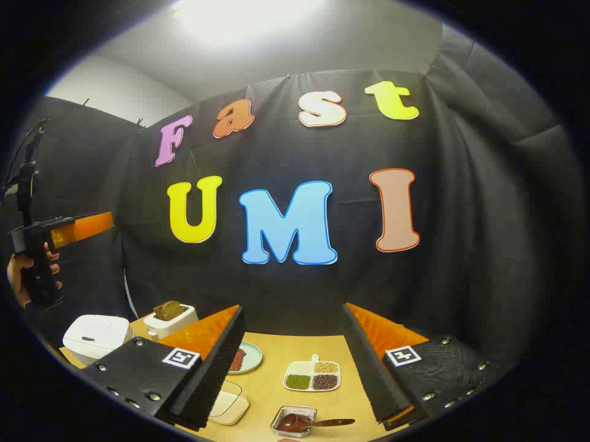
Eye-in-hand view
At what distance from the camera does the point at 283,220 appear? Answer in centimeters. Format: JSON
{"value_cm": 66.8}

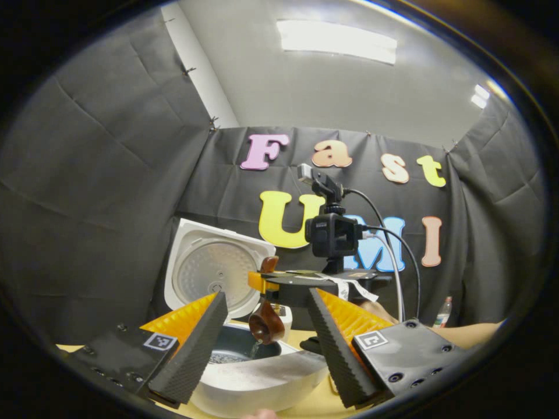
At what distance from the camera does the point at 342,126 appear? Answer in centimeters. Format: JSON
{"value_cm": 227.3}

